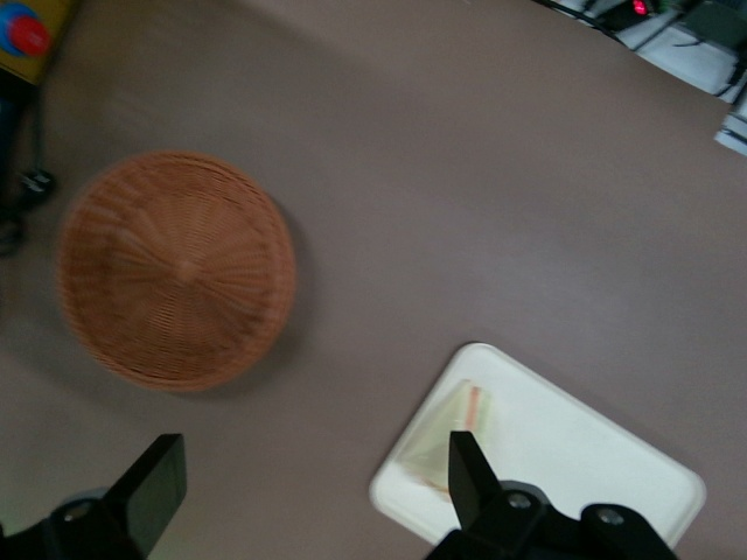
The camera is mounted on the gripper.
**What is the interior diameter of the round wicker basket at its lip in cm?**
27.4 cm

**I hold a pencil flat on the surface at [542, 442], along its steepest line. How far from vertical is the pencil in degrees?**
89 degrees

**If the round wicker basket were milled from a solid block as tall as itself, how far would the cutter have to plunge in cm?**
4.3 cm

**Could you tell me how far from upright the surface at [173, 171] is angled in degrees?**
37 degrees

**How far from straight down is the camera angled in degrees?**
2 degrees

